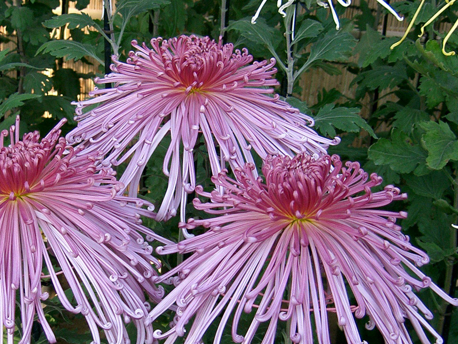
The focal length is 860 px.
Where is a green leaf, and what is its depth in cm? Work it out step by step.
Pixel: (69, 49)
Edge pixels: (40, 46), (103, 62)
Apparent size = √((103 - 40)² + (62 - 46)²) = 65 px
True size ≈ 5.6 cm
Distance = focal length × true size / apparent size = 860 × 5.6 / 65 = 74.1 cm
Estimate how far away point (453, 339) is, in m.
0.824
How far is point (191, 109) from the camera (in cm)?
57.9
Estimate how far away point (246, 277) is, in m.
0.508
